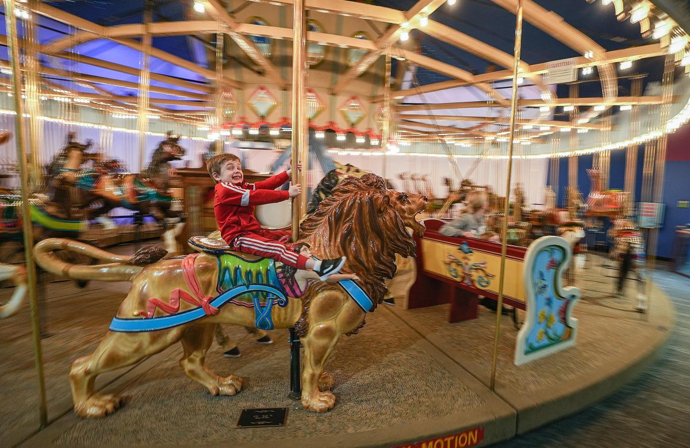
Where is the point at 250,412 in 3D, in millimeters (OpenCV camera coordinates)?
(-557, 1111, 1940)

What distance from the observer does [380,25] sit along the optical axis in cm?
639

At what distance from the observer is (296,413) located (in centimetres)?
196

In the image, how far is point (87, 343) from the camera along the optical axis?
289 cm

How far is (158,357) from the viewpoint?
2.69 meters

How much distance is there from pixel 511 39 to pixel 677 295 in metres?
5.28

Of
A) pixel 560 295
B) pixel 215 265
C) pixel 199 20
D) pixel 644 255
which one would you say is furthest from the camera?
pixel 199 20

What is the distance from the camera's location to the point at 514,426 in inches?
78.2

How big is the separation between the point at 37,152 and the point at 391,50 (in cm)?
571

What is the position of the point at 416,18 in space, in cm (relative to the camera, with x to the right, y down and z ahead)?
(112, -325, 521)

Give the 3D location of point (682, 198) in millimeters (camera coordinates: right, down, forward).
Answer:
(8369, -628, 8172)

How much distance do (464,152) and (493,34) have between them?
3471 millimetres

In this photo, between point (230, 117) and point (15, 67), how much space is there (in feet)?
18.8

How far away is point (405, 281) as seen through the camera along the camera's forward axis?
5.50 m

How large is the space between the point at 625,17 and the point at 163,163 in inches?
243

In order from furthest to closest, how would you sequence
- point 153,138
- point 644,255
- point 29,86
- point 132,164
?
point 153,138 → point 132,164 → point 644,255 → point 29,86

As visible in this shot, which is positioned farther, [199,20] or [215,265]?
[199,20]

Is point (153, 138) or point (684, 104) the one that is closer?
point (684, 104)

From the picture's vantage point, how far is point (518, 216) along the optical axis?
20.9ft

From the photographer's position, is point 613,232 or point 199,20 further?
point 199,20

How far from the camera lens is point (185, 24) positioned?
18.1 ft

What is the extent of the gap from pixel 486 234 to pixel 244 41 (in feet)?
16.8

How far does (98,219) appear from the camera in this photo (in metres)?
6.69
